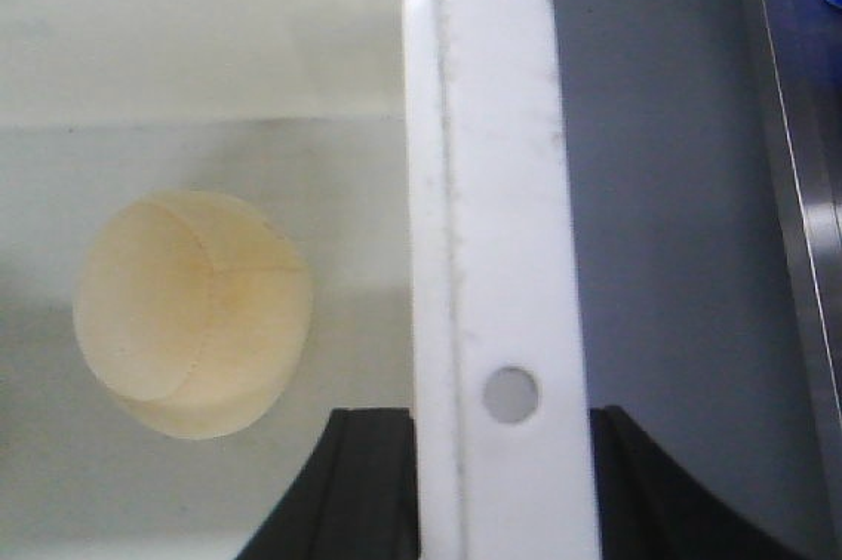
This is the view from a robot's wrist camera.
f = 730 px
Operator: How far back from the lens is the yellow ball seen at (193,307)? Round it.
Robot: 25 centimetres
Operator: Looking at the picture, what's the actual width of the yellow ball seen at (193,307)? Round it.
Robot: 9 centimetres
